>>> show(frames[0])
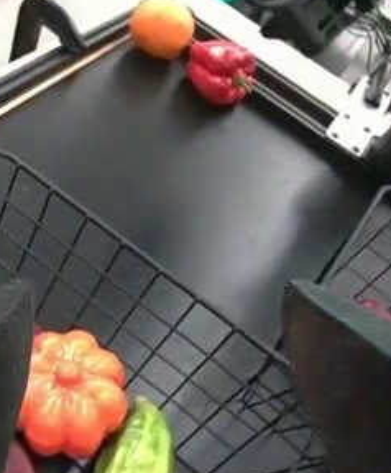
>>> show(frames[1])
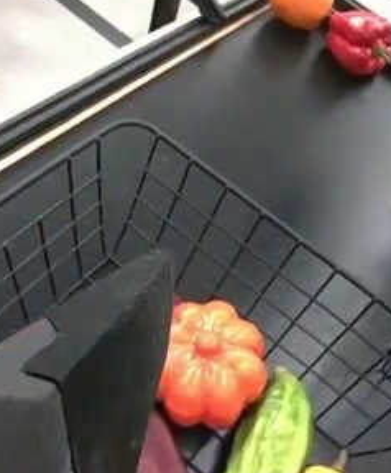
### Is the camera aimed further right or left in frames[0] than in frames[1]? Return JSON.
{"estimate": "right"}

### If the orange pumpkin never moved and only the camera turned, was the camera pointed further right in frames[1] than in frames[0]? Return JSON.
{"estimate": "no"}

